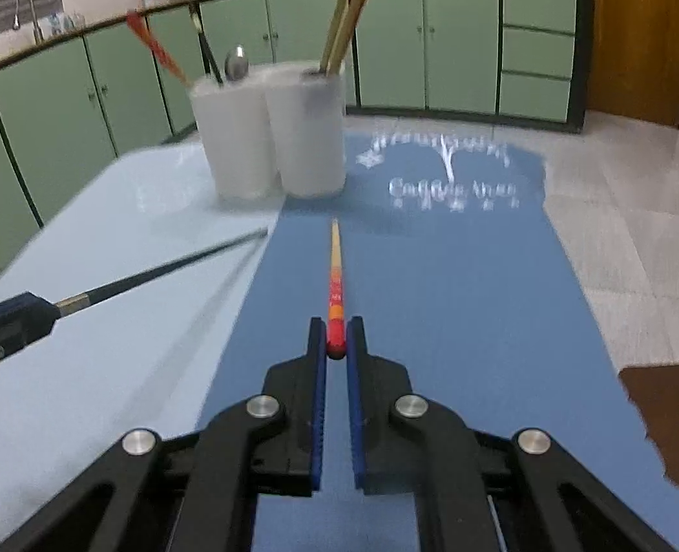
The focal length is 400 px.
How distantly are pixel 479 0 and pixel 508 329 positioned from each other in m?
1.801

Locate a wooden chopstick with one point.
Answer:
(335, 264)

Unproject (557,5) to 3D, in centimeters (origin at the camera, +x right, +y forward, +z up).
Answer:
(100.6, 128.0, 119.0)

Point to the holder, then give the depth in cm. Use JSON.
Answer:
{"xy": [281, 139], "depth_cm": 35.8}

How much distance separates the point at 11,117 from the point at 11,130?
5.0 cm

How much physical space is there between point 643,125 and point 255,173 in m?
2.562

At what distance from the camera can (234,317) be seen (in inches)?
10.95

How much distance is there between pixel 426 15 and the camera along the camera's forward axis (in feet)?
5.039

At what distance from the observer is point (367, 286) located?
0.292m

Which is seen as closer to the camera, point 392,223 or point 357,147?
point 392,223

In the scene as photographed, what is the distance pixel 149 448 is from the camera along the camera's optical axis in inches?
2.54

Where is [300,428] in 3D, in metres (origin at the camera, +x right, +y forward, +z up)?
(-0.008, 0.077, -0.031)

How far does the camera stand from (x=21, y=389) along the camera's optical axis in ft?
0.737

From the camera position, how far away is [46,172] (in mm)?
1236

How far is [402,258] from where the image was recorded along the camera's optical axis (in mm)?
312

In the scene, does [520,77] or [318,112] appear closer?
[318,112]

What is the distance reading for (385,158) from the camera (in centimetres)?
44.3

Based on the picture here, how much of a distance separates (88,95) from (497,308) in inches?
69.23

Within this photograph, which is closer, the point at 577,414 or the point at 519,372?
the point at 577,414
